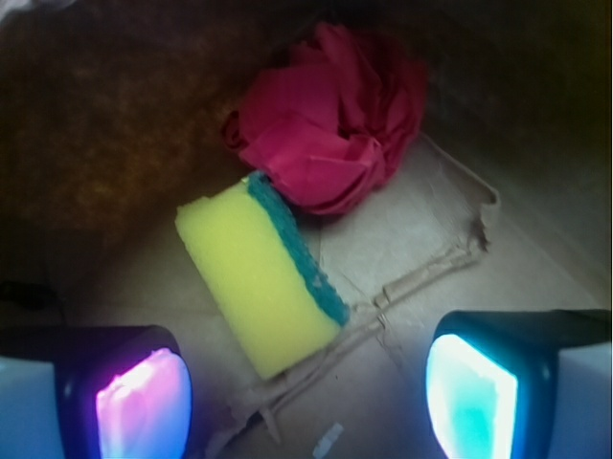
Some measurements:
pixel of the green sponge ... <260, 277>
range the point at <423, 425> to the crumpled red cloth at pixel <330, 120> ... 9 cm
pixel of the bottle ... Not in this picture
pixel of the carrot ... No carrot visible
the point at <573, 293> distance from the point at <156, 76> ... 15 cm
